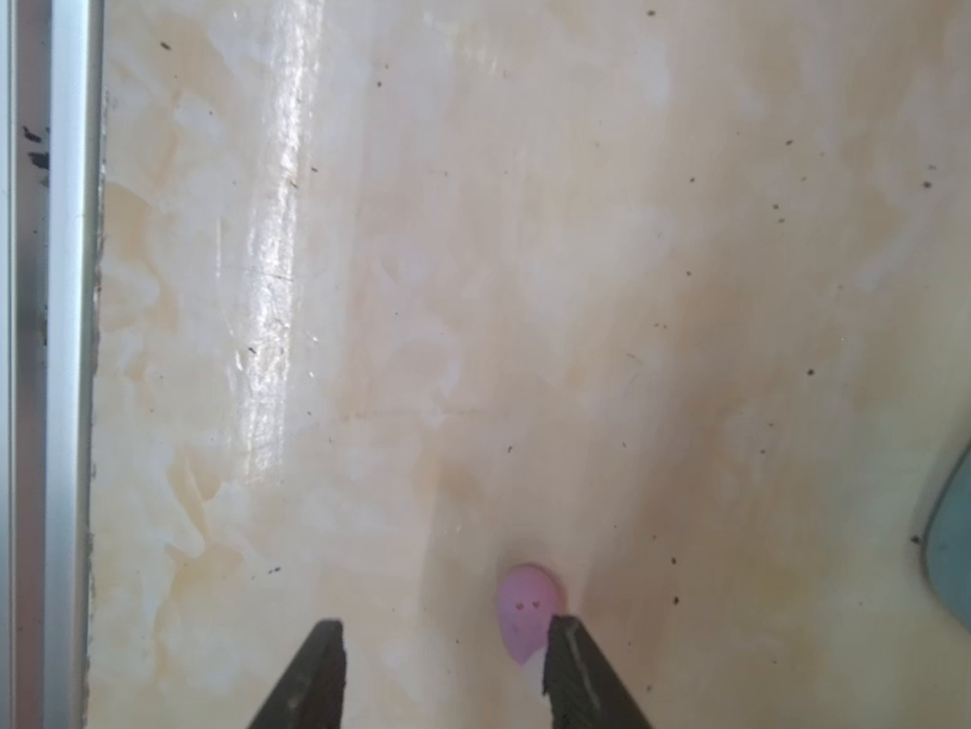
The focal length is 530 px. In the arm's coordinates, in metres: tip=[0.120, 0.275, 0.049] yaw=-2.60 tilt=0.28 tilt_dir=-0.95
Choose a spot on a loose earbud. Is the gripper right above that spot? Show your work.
Loose earbud: at (527, 606)
Spot straight below the gripper: (447, 536)
Gap right in the image ≈ 0.021 m
Gap up in the image ≈ -0.014 m
Image right, in the arm's axes = (cos(yaw), sin(yaw)) = (cos(-2.60), sin(-2.60)) = (-0.857, -0.516)
Image up, in the arm's axes = (-sin(yaw), cos(yaw)) = (0.516, -0.857)
Move = gap right · image right + gap up · image up = 0.021 · (-0.857, -0.516) + (-0.014) · (0.516, -0.857) = (-0.025, 0.001) m
Target = tip + move = (0.120, 0.275) + (-0.025, 0.001) = (0.095, 0.276) m
Length of the move = √((-0.025)² + 0.001²) = 0.025 m
Lined up (within 0.02 m)? 0.025 ≥ 0.02, so no
